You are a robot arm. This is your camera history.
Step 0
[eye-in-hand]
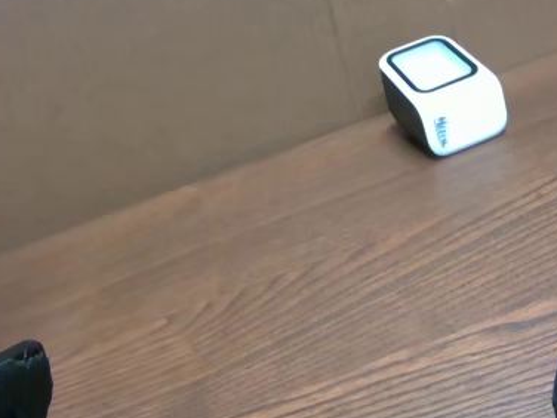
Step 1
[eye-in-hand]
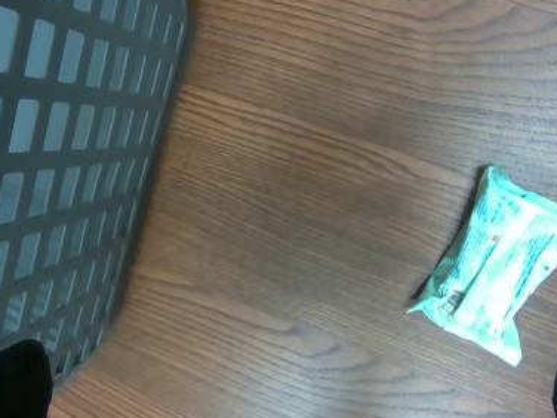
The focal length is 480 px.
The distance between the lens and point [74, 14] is 23 cm.
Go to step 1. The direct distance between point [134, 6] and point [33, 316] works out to 20 cm.
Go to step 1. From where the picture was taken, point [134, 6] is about 29 cm away.
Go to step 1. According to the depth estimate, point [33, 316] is 30 cm from the camera.
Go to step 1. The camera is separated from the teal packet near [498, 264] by 34 cm.
